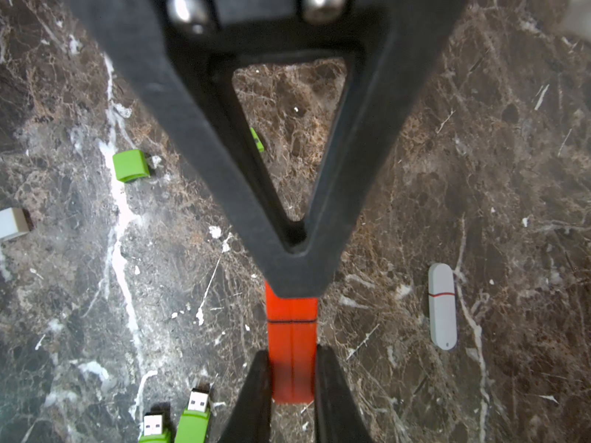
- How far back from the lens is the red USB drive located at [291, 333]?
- 8.4 centimetres
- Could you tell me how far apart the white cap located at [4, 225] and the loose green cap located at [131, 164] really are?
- 8.5 centimetres
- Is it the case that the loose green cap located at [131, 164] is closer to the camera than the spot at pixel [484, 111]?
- yep
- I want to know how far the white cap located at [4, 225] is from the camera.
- 15.7 centimetres
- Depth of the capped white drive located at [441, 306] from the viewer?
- 18.9 centimetres
